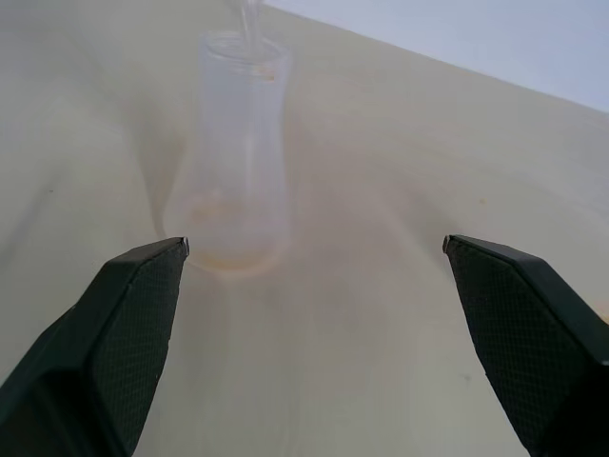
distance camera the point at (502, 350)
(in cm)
It's about 7.5 cm away.
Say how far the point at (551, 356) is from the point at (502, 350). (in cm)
Straight line: 1.3 cm.
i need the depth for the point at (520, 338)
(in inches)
Maybe 2.8 in.
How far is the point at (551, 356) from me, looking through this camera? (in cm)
6.2 cm.
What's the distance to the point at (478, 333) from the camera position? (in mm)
Estimated at 86 mm.
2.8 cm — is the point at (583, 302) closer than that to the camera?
Nope.
